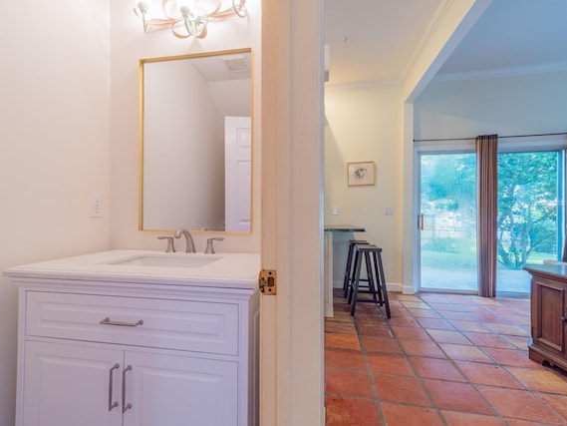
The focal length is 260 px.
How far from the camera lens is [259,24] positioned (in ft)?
4.70

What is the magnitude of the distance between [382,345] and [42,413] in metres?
2.06

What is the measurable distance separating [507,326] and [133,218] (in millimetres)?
3335

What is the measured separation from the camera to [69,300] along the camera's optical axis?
93cm

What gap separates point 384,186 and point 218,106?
2652 millimetres

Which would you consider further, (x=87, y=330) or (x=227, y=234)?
(x=227, y=234)

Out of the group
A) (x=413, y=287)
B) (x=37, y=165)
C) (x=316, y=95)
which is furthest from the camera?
(x=413, y=287)

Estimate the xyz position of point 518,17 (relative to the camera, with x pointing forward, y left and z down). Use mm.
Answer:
(2415, -2082, -1736)

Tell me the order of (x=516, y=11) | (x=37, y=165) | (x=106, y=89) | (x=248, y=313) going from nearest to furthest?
(x=248, y=313), (x=37, y=165), (x=106, y=89), (x=516, y=11)

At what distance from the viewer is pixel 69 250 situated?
4.20ft

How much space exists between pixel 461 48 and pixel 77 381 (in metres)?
4.10

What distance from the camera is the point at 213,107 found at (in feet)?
4.97

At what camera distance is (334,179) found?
3.58 metres

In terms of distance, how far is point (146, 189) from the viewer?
1.53 meters

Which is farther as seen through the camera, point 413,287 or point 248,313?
point 413,287

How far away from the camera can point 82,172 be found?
135 cm

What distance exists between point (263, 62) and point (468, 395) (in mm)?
2028

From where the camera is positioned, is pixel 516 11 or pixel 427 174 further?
pixel 427 174

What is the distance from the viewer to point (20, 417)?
0.93 metres

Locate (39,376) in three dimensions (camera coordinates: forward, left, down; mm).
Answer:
(933, 920, 615)

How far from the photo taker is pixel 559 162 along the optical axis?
3426 mm

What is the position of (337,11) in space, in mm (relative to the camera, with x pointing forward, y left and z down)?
(2224, -450, -1705)

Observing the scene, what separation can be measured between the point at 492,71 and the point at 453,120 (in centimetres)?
71
